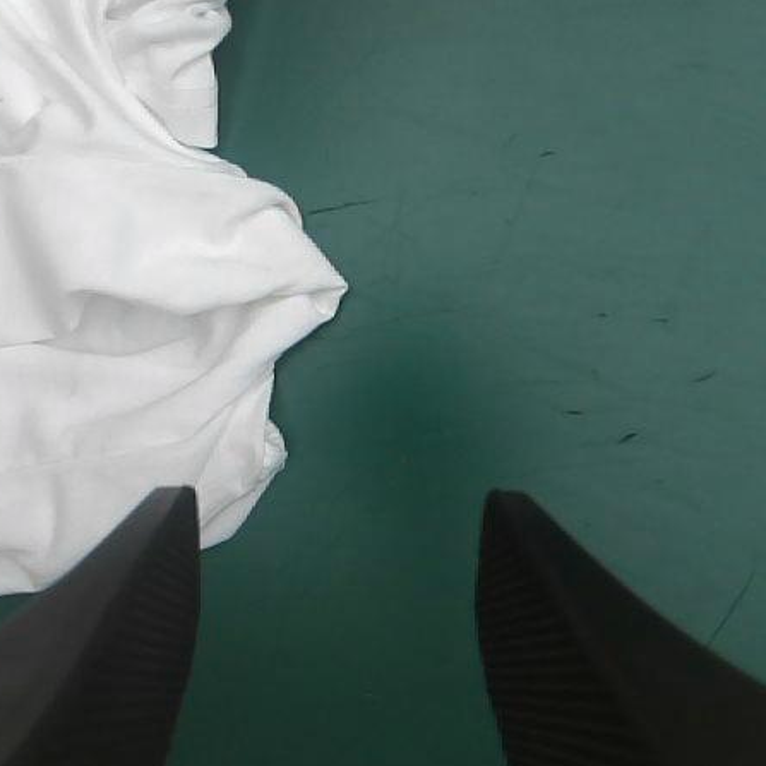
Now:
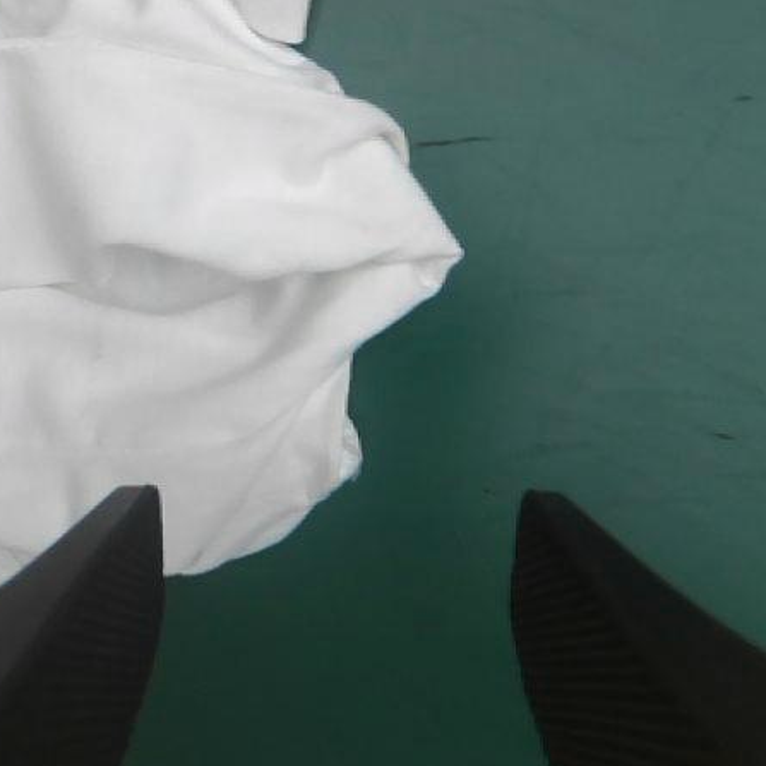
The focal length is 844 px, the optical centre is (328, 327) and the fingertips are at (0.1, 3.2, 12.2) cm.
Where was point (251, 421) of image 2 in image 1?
[192, 425]
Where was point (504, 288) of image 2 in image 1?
[387, 313]
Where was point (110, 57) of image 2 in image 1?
[69, 163]
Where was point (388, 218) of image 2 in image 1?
[285, 262]
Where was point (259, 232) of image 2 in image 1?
[186, 277]
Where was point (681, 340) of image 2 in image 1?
[528, 339]
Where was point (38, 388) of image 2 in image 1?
[30, 419]
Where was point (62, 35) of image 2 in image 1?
[35, 151]
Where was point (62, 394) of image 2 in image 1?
[48, 422]
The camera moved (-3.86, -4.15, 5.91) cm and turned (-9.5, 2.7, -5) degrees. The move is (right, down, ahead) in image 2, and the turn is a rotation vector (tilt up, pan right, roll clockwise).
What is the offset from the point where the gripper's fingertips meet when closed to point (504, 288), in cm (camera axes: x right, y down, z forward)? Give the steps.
In image 1: (387, 313)
Lens distortion: small
Without the rotation = (387, 313) rotated by (9.5, -2.7, 5) degrees = (355, 175)
Shift in x = 355 - 504 = -149 px
Pixels from centre = 355 - 328 = 27 px
Depth = (focal length * move right - pixels from centre * move ahead) / shift = (844 * (-3.86) - 27 * 5.91) / (-149) = (-3257.84 - 159.57) / (-149) = -3417.41 / (-149) = 22.9 cm
Right of the camera = (x - centre x) * depth / focal length = (504 - 328) * 22.9 / 844 = 4.8 cm
Down from the camera = (y - centre y) * depth / focal length = (288 - 327) * 22.9 / 844 = -1.1 cm
From the fingertips = (right, down, depth) - fingertips = (4.8, -1.1, 22.9) - (0.1, 3.2, 12.2) = (4.7, -4.3, 10.7) cm
Between the fingers? no
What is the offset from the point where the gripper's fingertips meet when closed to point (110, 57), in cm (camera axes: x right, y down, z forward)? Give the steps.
In image 1: (69, 163)
Lens distortion: small
Without the rotation = (69, 163) rotated by (9.5, -2.7, 5) degrees = (33, -18)
Shift in x = 33 - 110 = -77 px
Pixels from centre = 33 - 328 = -295 px
Depth = (focal length * move right - pixels from centre * move ahead) / shift = (844 * (-3.86) - (-295) * 5.91) / (-77) = (-3257.84 - (-1743.45)) / (-77) = -1514.39 / (-77) = 19.7 cm
Right of the camera = (x - centre x) * depth / focal length = (110 - 328) * 19.7 / 844 = -5.1 cm
Down from the camera = (y - centre y) * depth / focal length = (57 - 327) * 19.7 / 844 = -6.3 cm
From the fingertips = (right, down, depth) - fingertips = (-5.1, -6.3, 19.7) - (0.1, 3.2, 12.2) = (-5.2, -9.5, 7.5) cm
Between the fingers? no
